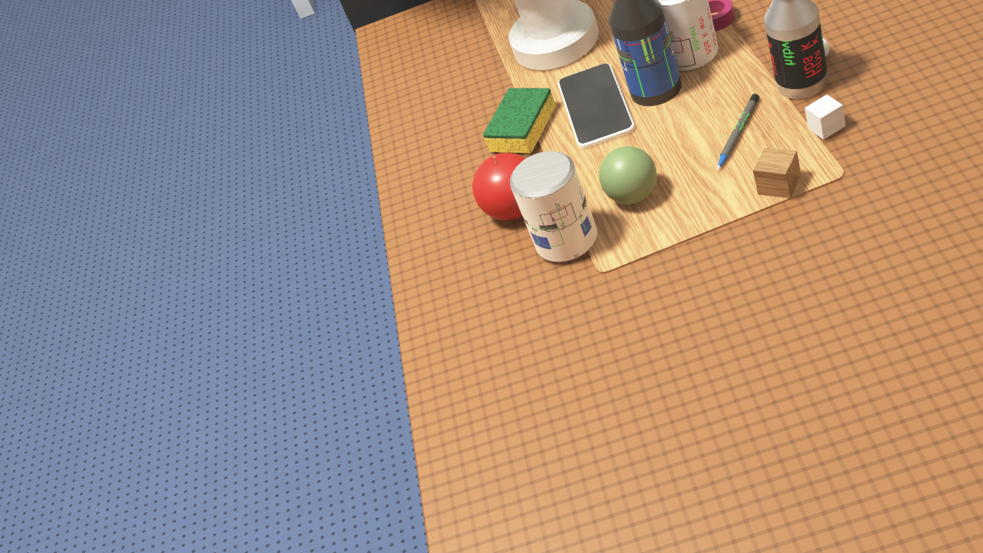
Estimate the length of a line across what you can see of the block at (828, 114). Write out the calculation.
True size ~ 4.4 cm
Endpoints: (808, 127), (842, 106)
Size in pixels = sqrt((842 - 808)**2 + (127 - 106)**2) = 40 px
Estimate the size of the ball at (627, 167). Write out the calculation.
True size ~ 6.5 cm
Endpoints: (627, 146), (627, 203)
Size in pixels = 203 - 146 = 57 px
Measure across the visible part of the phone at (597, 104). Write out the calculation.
True size ~ 7.3 cm
Endpoints: (568, 115), (622, 96)
Size in pixels = sqrt((622 - 568)**2 + (115 - 96)**2) = 57 px
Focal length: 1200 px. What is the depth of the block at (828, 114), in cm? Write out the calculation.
Distance from the camera = focal length * true size / size in pixels = 1200 * 4.4 / 40 = 132.0 cm
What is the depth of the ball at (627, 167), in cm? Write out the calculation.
Distance from the camera = focal length * true size / size in pixels = 1200 * 6.5 / 57 = 136.8 cm
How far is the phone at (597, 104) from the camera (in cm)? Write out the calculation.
Distance from the camera = focal length * true size / size in pixels = 1200 * 7.3 / 57 = 153.7 cm
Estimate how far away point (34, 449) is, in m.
2.754
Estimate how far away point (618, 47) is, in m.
1.468
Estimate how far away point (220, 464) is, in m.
2.538
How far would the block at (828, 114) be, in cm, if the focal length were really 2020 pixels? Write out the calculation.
Distance from the camera = focal length * true size / size in pixels = 2020 * 4.4 / 40 = 222.2 cm
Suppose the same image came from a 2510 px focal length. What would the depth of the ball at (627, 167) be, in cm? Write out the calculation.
Distance from the camera = focal length * true size / size in pixels = 2510 * 6.5 / 57 = 286.2 cm
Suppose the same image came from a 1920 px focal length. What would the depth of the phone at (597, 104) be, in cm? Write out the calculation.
Distance from the camera = focal length * true size / size in pixels = 1920 * 7.3 / 57 = 245.9 cm
